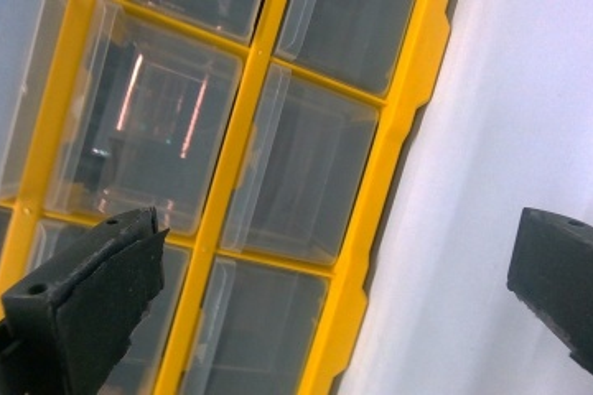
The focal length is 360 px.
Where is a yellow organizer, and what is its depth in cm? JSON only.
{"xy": [226, 112], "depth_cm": 21.6}
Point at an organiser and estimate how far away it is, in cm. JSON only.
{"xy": [262, 300], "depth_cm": 23.9}
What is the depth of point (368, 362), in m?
0.23
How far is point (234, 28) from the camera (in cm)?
20.8
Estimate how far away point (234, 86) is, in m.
0.21
